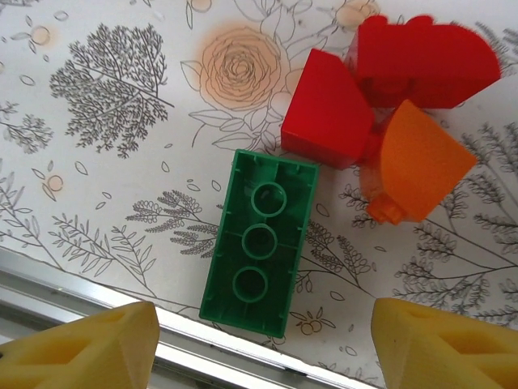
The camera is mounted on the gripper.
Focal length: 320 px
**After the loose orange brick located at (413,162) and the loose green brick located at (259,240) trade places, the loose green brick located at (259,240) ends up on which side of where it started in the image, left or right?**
Right

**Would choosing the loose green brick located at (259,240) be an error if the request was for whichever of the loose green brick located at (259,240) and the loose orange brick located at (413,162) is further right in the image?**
Yes

